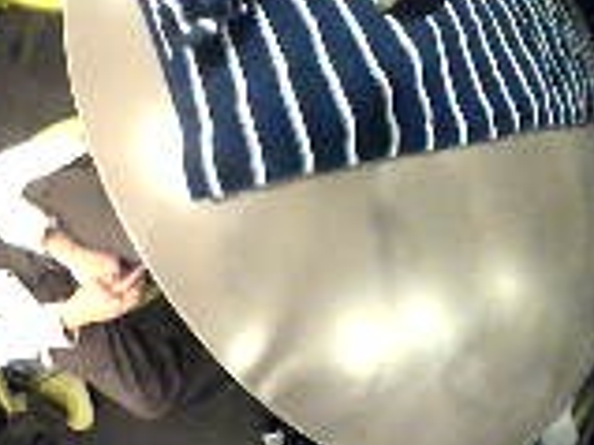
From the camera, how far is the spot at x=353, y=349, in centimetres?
21.0cm
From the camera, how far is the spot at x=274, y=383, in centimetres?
21.2cm
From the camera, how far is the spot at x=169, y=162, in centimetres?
18.8cm
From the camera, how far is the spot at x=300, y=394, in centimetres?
21.4cm
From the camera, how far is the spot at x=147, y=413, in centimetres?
44.0cm
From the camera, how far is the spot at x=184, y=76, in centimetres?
16.8cm
